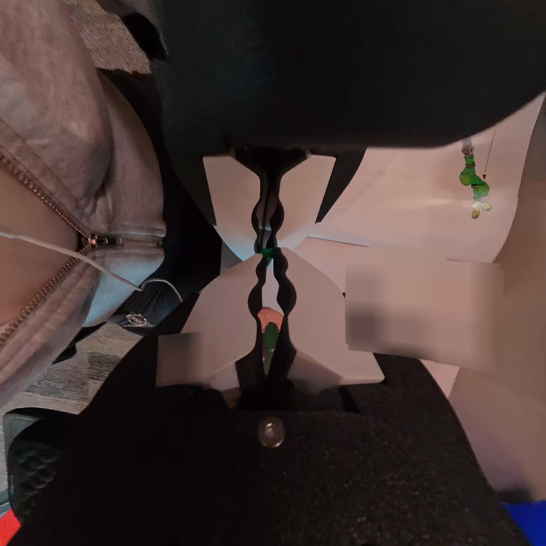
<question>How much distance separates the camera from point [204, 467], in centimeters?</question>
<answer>4.4 cm.</answer>
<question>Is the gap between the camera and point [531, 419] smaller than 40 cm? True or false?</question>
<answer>True.</answer>
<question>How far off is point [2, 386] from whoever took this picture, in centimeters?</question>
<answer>12.3 cm.</answer>
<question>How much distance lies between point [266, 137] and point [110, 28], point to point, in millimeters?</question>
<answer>1239 mm.</answer>
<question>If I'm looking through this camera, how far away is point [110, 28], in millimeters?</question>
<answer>817 mm.</answer>
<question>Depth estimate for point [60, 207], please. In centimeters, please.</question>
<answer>13.0 cm.</answer>
